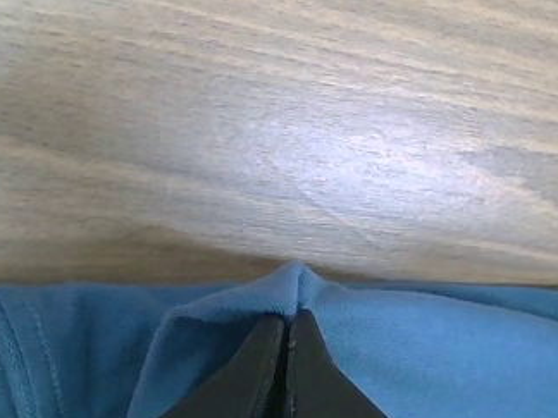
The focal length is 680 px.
<question>Give me the depth of pixel (548, 377). Answer in cm.</question>
<answer>22.8 centimeters.</answer>
<question>Give me the depth of pixel (421, 124). Answer in cm.</question>
<answer>22.3 centimeters.</answer>
<question>Give me the depth of pixel (379, 214). Answer in cm.</question>
<answer>22.1 centimeters.</answer>
<question>Give me the depth of pixel (393, 112). Answer in cm.</question>
<answer>21.8 centimeters.</answer>
<question>Give me the depth of pixel (38, 332). Answer in cm.</question>
<answer>17.1 centimeters.</answer>
<question>Give me the depth of pixel (205, 16). Answer in cm.</question>
<answer>19.2 centimeters.</answer>
<question>What's the distance to pixel (312, 121) from the camera position, in cm?</question>
<answer>20.8 centimeters.</answer>
<question>Between pixel (393, 112) and pixel (205, 16), what's the distance, in cm?</question>
<answer>6.7 centimeters.</answer>
